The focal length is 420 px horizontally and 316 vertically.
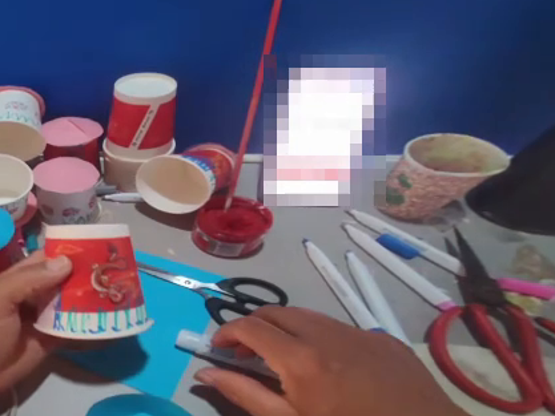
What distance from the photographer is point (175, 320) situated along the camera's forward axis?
0.343m

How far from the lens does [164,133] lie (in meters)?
0.396

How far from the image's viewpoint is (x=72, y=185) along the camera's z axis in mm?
351

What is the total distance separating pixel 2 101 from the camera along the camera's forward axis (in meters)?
0.333

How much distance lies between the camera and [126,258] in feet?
0.813

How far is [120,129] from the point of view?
15.06 inches

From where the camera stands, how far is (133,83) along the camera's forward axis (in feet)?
1.207

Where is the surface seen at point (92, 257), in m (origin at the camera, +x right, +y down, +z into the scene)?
(-0.096, 0.037, 0.231)

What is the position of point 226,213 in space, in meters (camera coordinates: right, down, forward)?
(-0.040, 0.006, 0.417)

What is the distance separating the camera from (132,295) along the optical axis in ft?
0.808

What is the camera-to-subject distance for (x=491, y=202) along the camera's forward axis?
0.522m

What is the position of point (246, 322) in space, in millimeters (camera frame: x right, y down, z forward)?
(-16, 94, 283)
